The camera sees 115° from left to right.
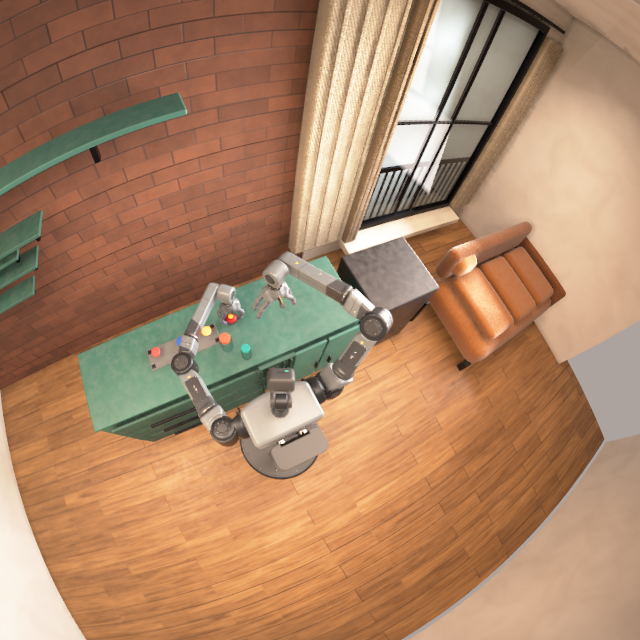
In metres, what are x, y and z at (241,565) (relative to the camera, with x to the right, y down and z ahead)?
(-0.610, 1.909, 1.915)

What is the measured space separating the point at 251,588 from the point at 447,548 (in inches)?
66.28

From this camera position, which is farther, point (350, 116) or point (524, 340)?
point (524, 340)

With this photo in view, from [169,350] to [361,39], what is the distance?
77.71 inches

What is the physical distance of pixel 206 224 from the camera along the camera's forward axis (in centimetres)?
206.0

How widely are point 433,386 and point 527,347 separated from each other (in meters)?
1.409

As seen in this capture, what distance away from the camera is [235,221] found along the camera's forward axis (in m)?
2.186

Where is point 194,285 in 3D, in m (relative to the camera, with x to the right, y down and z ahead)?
(-1.083, -0.298, 2.597)

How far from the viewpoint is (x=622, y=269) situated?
2021 mm

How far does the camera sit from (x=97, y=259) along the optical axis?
1.743 meters

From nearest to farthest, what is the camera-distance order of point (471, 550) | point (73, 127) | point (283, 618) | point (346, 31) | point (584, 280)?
point (73, 127) → point (346, 31) → point (283, 618) → point (471, 550) → point (584, 280)

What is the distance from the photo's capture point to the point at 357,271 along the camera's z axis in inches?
84.11

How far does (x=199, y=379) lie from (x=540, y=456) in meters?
3.344

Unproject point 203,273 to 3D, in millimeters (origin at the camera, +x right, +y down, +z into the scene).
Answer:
(-972, -388, 2522)

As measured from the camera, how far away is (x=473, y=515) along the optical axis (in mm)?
2285

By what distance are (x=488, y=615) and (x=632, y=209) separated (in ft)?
11.997

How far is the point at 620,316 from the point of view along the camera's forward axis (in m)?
2.173

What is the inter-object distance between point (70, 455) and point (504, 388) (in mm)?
4203

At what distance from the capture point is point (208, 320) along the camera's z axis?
69.92 inches

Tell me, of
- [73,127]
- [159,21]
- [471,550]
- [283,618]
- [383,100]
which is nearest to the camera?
[159,21]

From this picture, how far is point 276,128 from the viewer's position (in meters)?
1.631

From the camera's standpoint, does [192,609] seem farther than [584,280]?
No

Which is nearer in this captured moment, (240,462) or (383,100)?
(383,100)
